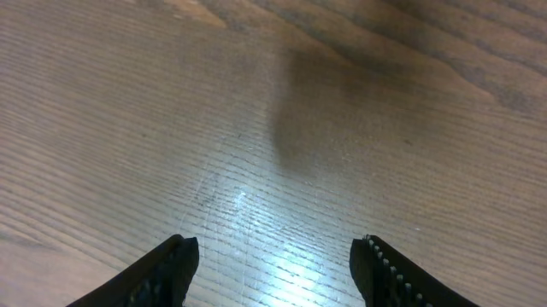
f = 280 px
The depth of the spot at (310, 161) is 171 millimeters.
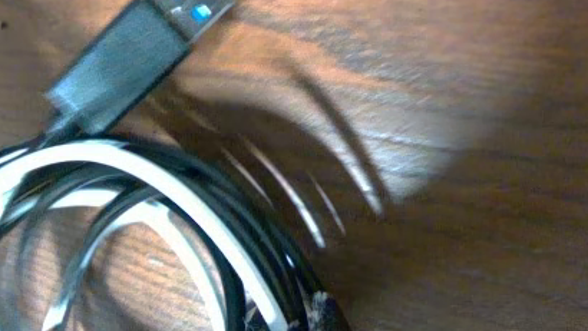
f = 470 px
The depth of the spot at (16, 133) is 144 millimeters.
